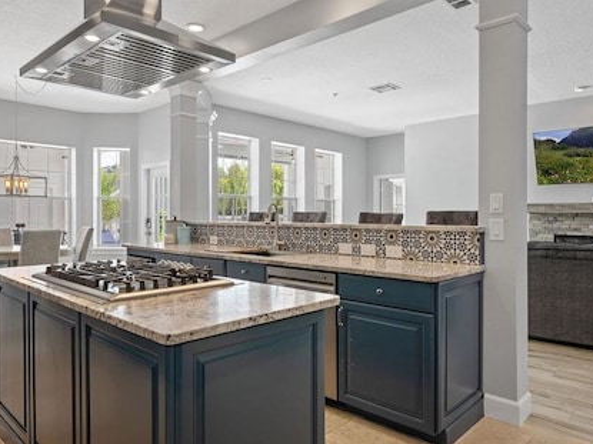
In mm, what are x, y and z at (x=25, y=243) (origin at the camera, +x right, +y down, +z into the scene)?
(-2967, 232, 5087)

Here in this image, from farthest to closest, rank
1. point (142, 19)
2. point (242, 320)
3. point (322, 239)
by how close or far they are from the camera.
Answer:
point (322, 239), point (142, 19), point (242, 320)

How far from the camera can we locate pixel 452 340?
255 cm

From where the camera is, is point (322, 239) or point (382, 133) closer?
point (322, 239)

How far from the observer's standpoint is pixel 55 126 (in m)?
7.15

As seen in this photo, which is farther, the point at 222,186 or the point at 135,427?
the point at 222,186

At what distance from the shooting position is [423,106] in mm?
7577

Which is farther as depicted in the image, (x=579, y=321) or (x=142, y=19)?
(x=579, y=321)

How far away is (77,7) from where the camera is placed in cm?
368

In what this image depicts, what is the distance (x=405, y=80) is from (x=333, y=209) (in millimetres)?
4202

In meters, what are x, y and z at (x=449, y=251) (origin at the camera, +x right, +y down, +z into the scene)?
(0.91, 0.17, 2.95)

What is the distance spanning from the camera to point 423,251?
306 cm

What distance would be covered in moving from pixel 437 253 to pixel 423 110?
5466 mm

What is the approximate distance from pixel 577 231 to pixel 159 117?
643cm

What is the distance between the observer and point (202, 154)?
6.78 metres

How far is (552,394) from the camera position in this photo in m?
3.23

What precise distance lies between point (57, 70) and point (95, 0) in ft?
1.38

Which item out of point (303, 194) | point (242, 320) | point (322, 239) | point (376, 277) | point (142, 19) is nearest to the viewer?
point (242, 320)

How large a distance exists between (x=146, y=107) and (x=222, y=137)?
4.15 ft

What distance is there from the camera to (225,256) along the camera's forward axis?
3.55 m

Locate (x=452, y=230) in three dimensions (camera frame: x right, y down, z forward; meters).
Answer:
(0.93, 0.05, 2.93)

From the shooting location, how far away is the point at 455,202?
876cm

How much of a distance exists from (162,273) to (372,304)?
116cm
